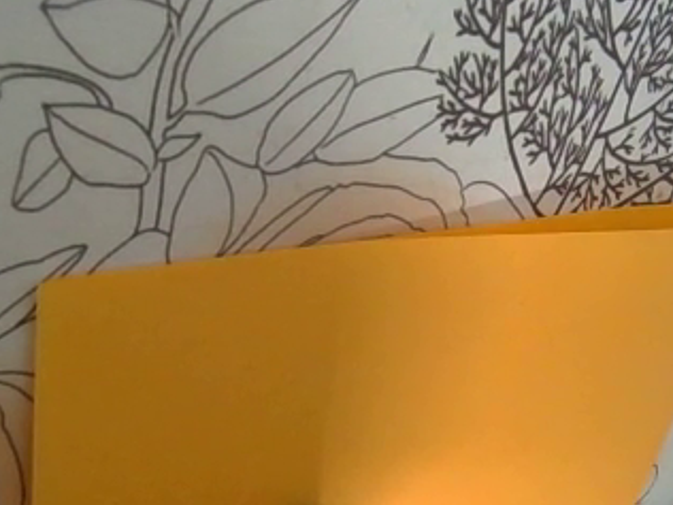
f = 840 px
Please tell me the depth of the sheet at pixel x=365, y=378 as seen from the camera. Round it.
The depth is 9 centimeters.
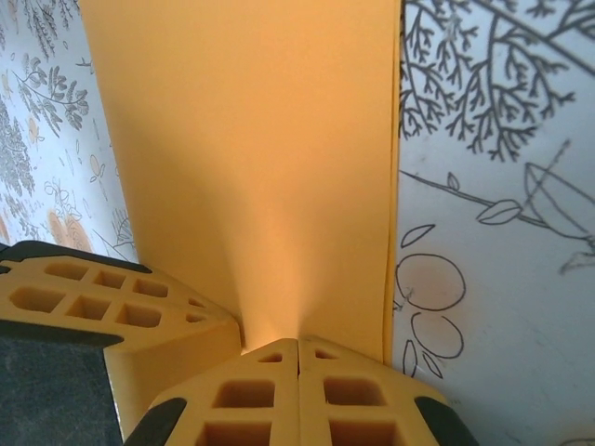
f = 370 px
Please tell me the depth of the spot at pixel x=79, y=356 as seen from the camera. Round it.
The depth is 8 centimeters.
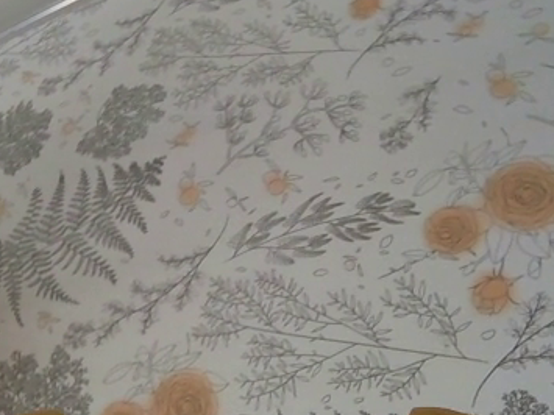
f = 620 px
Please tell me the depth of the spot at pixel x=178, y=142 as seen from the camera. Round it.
The depth is 41 centimeters.
